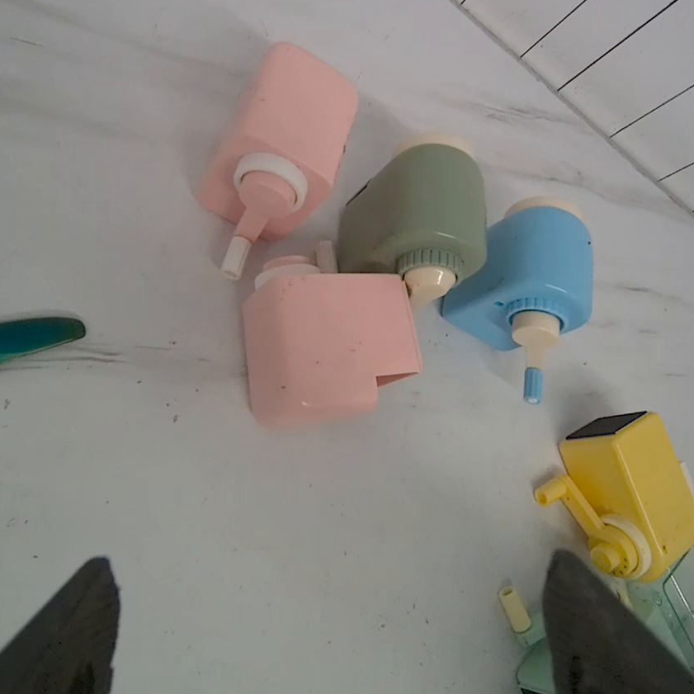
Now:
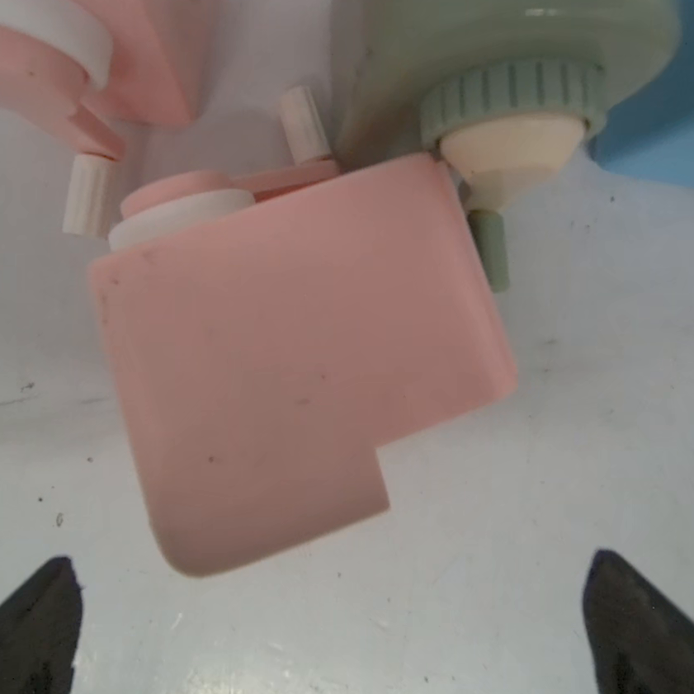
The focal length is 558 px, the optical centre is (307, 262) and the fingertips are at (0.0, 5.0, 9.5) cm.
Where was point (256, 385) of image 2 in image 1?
[335, 339]
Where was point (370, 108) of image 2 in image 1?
[380, 253]
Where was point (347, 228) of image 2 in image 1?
[374, 292]
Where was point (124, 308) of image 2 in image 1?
[292, 295]
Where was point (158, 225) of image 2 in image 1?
[297, 271]
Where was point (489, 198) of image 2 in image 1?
[415, 302]
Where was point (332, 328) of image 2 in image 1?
[365, 326]
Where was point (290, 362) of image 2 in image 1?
[349, 334]
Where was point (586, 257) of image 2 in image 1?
[434, 357]
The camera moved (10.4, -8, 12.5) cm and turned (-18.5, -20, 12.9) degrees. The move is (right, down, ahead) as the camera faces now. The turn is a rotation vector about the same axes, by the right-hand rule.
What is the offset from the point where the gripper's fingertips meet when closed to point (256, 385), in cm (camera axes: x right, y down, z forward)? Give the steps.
Same point in image 1: (335, 339)
Lens distortion: small
Corrected for the turn = (335, 339) rotated by (18.5, 20, -12.9) degrees = (541, 122)
Shift in x = 541 − 256 = 285 px
Pixels from centre = 541 − 307 = 234 px
Depth = (focal length × move right − pixels from centre × move ahead) / shift = (558 × 10.4 − 234 × 12.5) / 285 = (5803.2 − 2925) / 285 = 2878.2 / 285 = 10.1 cm
Right of the camera = (x − centre x) × depth / focal length = (256 − 307) × 10.1 / 558 = -0.9 cm
Down from the camera = (y − centre y) × depth / focal length = (385 − 262) × 10.1 / 558 = 2.2 cm
From the fingertips = (right, down, depth) − fingertips = (-0.9, 2.2, 10.1) − (0.0, 5.0, 9.5) = (-0.9, -2.8, 0.6) cm
If I closed now, would that point be between the fingertips? no
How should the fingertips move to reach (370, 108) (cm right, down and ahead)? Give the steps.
Same point in image 1: (380, 253)
Lens distortion: small
Corrected for the turn = (380, 253) rotated by (18.5, 20, -12.9) degrees = (582, 7)
Shift in x = 582 − 370 = 212 px
Pixels from centre = 582 − 307 = 275 px
Depth = (focal length × move right − pixels from centre × move ahead) / shift = (558 × 10.4 − 275 × 12.5) / 212 = (5803.2 − 3437.5) / 212 = 2365.7 / 212 = 11.2 cm
Right of the camera ≈ 1.2 cm
Down from the camera ≈ -2.9 cm
From the fingertips = (right, down, depth) − fingertips = (1.2, -2.9, 11.2) − (0.0, 5.0, 9.5) = (1.2, -7.9, 1.7) cm
If I closed now, would that point be between the fingertips? no
